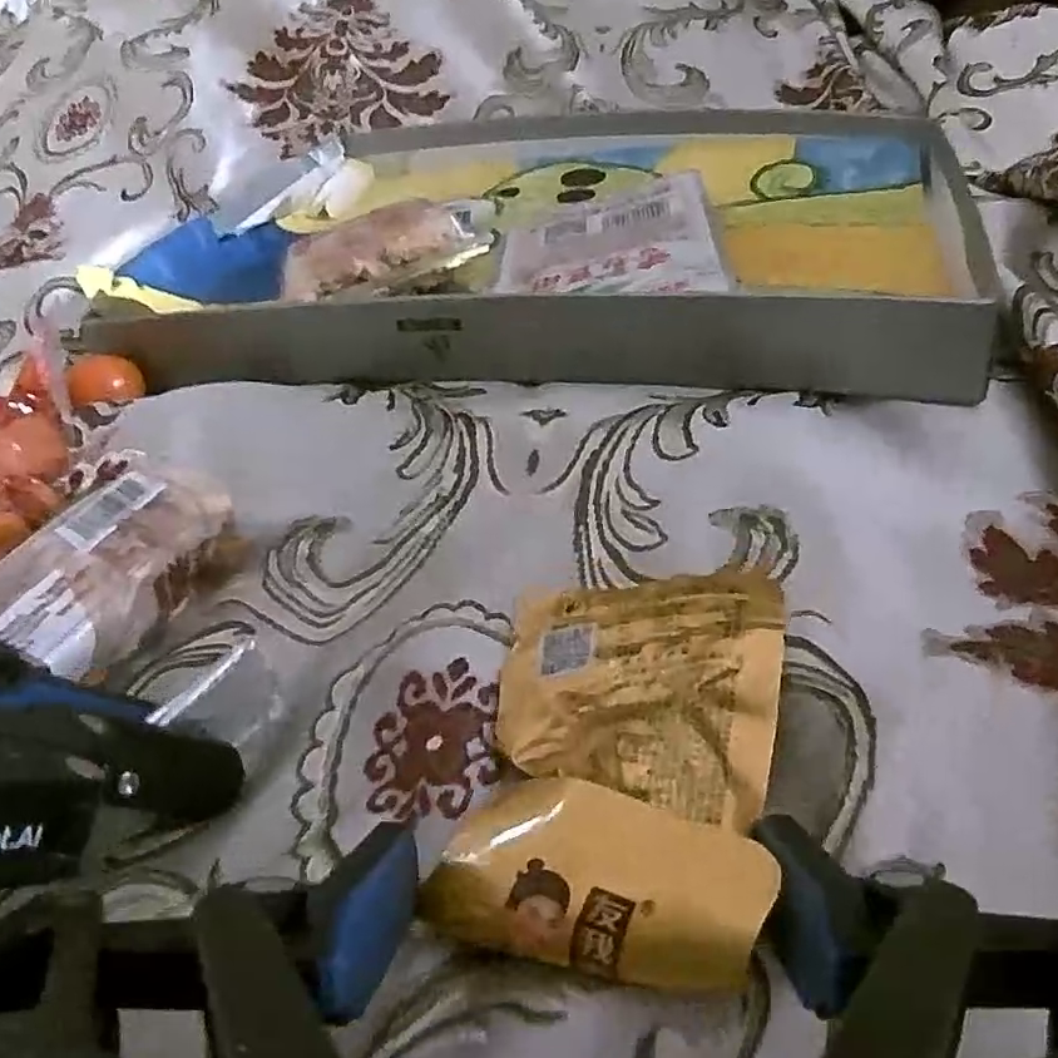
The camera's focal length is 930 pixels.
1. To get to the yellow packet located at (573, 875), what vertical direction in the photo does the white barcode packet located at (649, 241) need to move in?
down
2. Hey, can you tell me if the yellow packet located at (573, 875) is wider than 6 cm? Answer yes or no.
no
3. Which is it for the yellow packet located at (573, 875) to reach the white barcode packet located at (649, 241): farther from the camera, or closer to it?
farther
